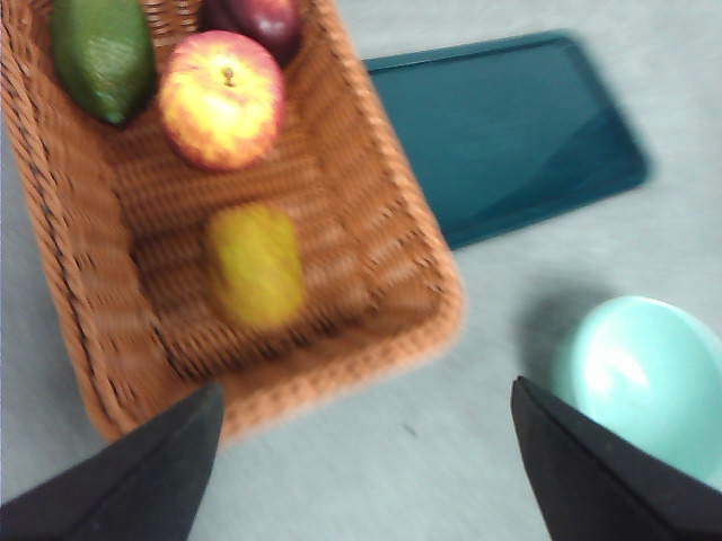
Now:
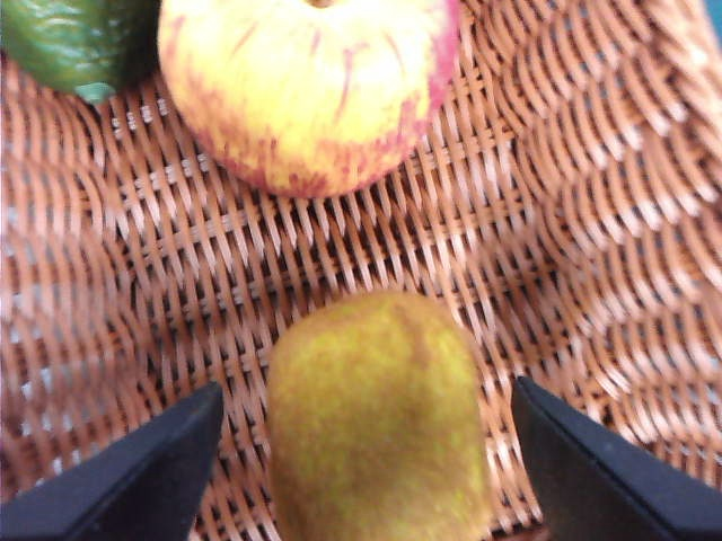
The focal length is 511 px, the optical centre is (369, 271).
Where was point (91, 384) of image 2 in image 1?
[110, 248]
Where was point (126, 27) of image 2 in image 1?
[135, 90]
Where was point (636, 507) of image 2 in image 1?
on the gripper
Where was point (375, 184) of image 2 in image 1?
[251, 175]
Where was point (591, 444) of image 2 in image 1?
on the gripper
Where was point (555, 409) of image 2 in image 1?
on the gripper
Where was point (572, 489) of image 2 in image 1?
on the gripper
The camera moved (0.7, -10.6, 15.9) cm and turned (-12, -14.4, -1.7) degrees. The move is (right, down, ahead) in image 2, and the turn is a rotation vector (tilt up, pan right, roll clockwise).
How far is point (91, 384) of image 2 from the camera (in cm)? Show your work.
Same point in image 1: (110, 248)
Lens distortion: small
Corrected for the turn = (110, 248) rotated by (12, 14.4, 1.7) degrees = (253, 139)
Shift in y = 139 - 384 = -245 px
Pixels from centre = 139 - 271 = -132 px
Depth = (focal length · move down - pixels from centre · move ahead) / shift = (511 · (-10.6) - (-132) · 15.9) / (-245) = (-5416.6 - (-2098.8)) / (-245) = -3317.8 / (-245) = 13.5 cm
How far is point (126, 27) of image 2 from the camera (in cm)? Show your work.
Same point in image 1: (135, 90)
Lens distortion: small
Corrected for the turn = (135, 90) rotated by (12, 14.4, 1.7) degrees = (269, -27)
Shift in x = 269 - 126 = 143 px
Pixels from centre = 269 - 369 = -100 px
Depth = (focal length · move right - pixels from centre · move ahead) / shift = (511 · 0.7 - (-100) · 15.9) / 143 = (357.7 - (-1590)) / 143 = 1947.7 / 143 = 13.6 cm
